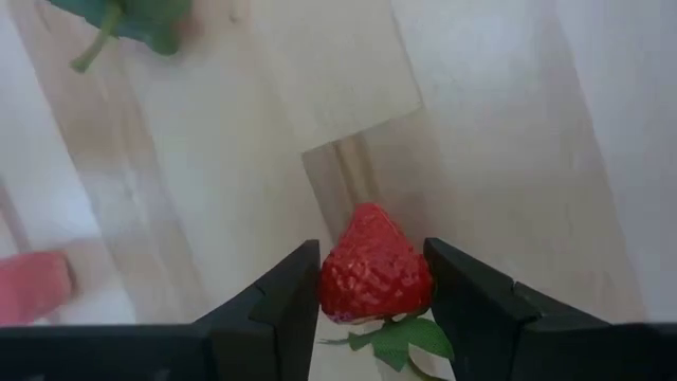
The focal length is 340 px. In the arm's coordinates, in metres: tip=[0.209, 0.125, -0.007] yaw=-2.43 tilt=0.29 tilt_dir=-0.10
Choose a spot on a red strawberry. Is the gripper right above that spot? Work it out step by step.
Red strawberry: pixel (374, 278)
Spot straight below the gripper: (373, 251)
Offset right in the picture ≈ 0.002 m
Offset up in the picture ≈ -0.002 m
Picture right, in the arm's axes = (cos(yaw), sin(yaw)) = (cos(-2.43), sin(-2.43)) = (-0.757, -0.653)
Picture up, in the arm's axes = (-sin(yaw), cos(yaw)) = (0.653, -0.757)
Move = offset right * picture right + offset up * picture up = 0.002 * (-0.757, -0.653) + (-0.002) * (0.653, -0.757) = (-0.003, 0.000) m
Target = tip + move = (0.209, 0.125) + (-0.003, 0.000) = (0.206, 0.125) m
Length of the move = sqrt((-0.003)^2 + 0.000^2) = 0.003 m
Lined up (within 0.02 m)? 0.003 < 0.02, so yes
